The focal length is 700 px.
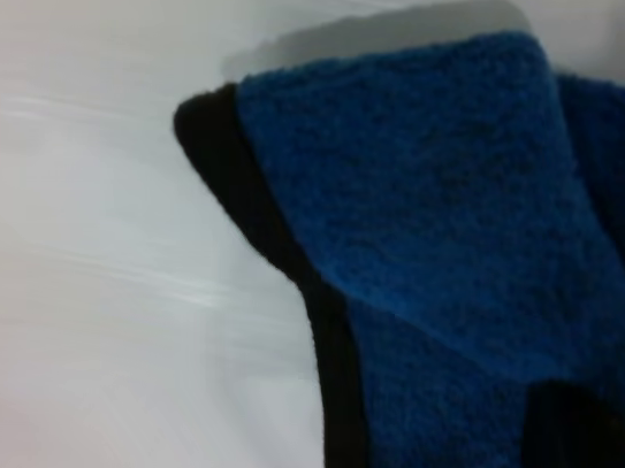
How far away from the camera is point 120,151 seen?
11.9cm

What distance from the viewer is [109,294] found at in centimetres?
13.3

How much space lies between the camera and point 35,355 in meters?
0.142

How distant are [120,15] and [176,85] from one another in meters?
0.013

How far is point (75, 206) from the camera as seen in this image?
12.5 cm

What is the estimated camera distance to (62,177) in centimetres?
12.3

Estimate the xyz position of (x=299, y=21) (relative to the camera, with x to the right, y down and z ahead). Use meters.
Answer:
(-0.002, -0.032, 0.105)

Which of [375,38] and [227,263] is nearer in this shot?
[375,38]

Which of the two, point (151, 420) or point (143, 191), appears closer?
point (143, 191)

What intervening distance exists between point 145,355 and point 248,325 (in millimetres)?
22

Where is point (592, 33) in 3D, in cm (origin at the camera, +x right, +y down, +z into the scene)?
(4.1, -2.9, 10.2)

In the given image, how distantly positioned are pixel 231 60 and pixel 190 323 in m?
0.052

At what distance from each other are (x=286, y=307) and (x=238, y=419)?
0.096 ft

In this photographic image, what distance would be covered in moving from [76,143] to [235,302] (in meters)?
0.040

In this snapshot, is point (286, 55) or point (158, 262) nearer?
point (286, 55)

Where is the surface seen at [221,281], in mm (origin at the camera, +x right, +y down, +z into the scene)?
(-17, 9, 129)

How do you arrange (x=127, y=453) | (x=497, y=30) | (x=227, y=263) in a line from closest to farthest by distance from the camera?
(x=497, y=30)
(x=227, y=263)
(x=127, y=453)

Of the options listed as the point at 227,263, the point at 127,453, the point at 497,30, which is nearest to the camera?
the point at 497,30

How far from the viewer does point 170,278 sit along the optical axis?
0.427ft

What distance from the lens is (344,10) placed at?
0.104 meters

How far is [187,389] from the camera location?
0.142 meters

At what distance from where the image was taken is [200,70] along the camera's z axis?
11.1cm
